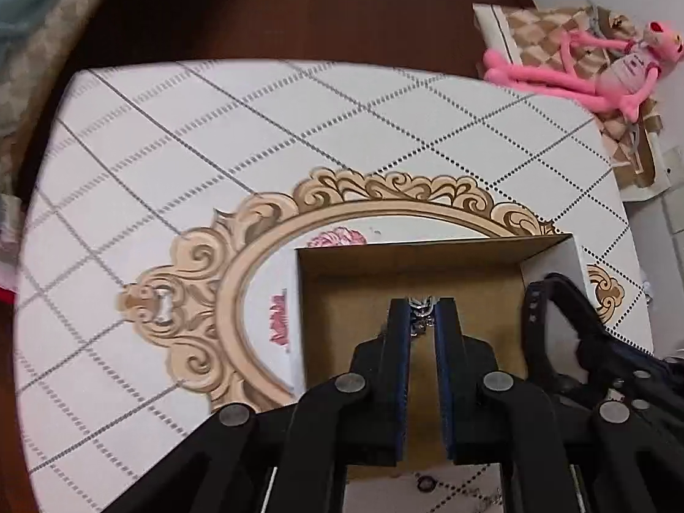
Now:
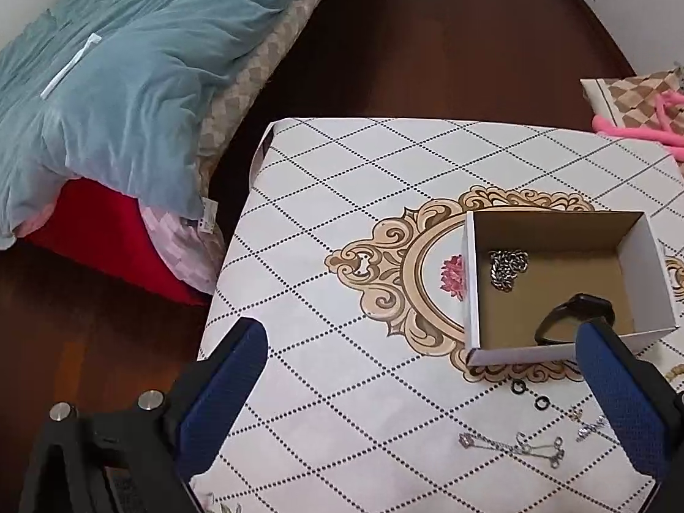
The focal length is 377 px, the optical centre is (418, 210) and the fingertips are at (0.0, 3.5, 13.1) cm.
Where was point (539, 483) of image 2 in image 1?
out of view
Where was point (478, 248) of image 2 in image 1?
[307, 286]
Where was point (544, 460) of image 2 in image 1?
out of view
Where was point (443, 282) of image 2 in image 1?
[273, 331]
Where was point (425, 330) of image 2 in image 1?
[256, 403]
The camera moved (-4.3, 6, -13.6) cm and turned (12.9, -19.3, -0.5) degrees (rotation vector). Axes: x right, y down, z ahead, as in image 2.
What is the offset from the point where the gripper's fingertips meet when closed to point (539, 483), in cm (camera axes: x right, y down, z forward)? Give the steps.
Same point in image 1: out of view, so can't triangulate
Depth by eye ~ 24.3 cm
Right of the camera ~ 10.1 cm
Down from the camera ~ 22.9 cm
From the fingertips = (right, down, depth) - fingertips = (10.1, 22.9, 24.3) - (0.0, 3.5, 13.1) = (10.1, 19.4, 11.2) cm
Between the fingers? no
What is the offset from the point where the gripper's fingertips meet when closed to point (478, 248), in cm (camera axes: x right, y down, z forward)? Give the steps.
Same point in image 1: (307, 286)
Lens distortion: small
Corrected for the turn = (307, 286) rotated by (-12.9, 19.3, 0.5) degrees = (433, 375)
Shift in y = 375 - 248 = 127 px
Pixels from centre = 375 - 210 = 165 px
Depth = (focal length * move down - pixels from centre * move ahead) / shift = (377 * 6 - 165 * (-13.6)) / 127 = (2262 - (-2244)) / 127 = 4506 / 127 = 35.5 cm
Right of the camera = (x - centre x) * depth / focal length = (478 - 418) * 35.5 / 377 = 5.6 cm
Down from the camera = (y - centre y) * depth / focal length = (248 - 210) * 35.5 / 377 = 3.6 cm
From the fingertips = (right, down, depth) - fingertips = (5.6, 3.6, 35.5) - (0.0, 3.5, 13.1) = (5.6, 0.1, 22.4) cm
Between the fingers? no
